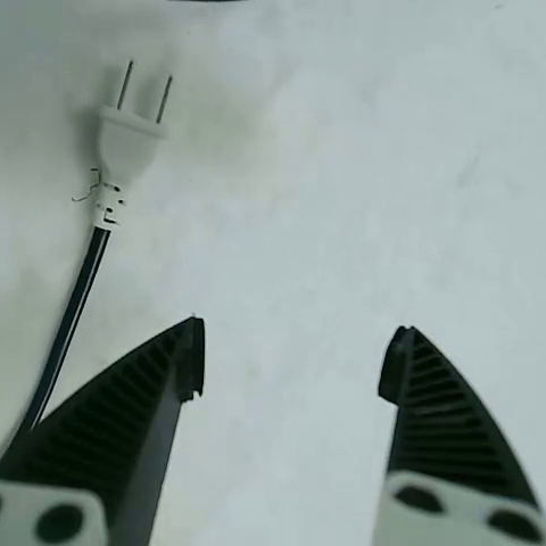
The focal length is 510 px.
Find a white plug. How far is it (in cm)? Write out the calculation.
Pixel: (131, 137)
Endpoints: (100, 135), (151, 160)
Size in pixels = √((151 − 100)² + (160 − 135)²) = 57 px
True size ≈ 1.8 cm
Distance = focal length × true size ÷ size in pixels = 510 × 1.8 ÷ 57 = 16.1 cm
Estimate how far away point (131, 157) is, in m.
0.172
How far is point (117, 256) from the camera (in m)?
0.179
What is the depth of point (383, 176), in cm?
19.2
